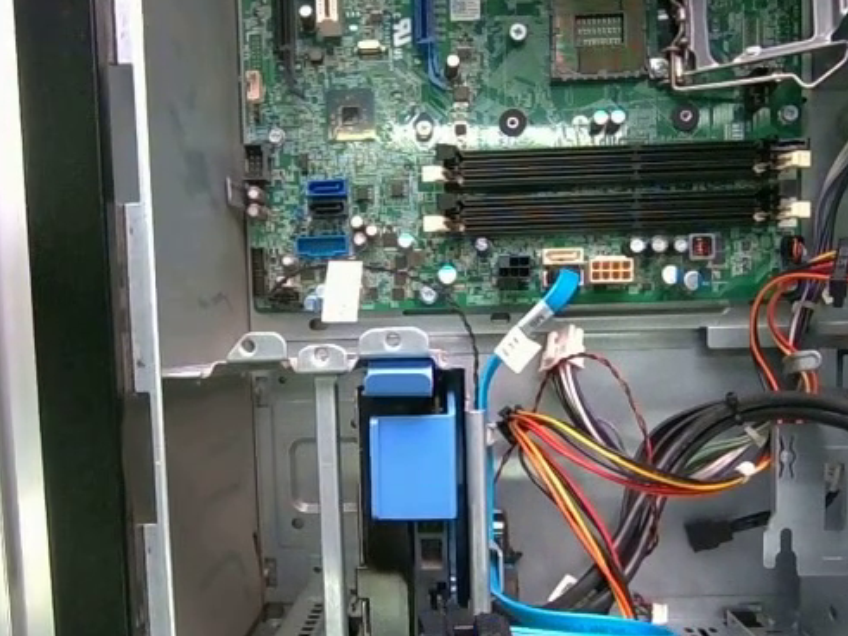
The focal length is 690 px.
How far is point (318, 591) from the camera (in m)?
0.32
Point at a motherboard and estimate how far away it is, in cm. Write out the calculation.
Position in the image: (470, 127)
Endpoints: (246, 135), (802, 135)
Apparent size = 802 - 246 = 556 px
Real size ~ 24.2 cm
Distance from the camera = focal length * real size / apparent size = 690 * 24.2 / 556 = 30.0 cm
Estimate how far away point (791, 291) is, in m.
0.29
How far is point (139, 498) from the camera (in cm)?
16.3
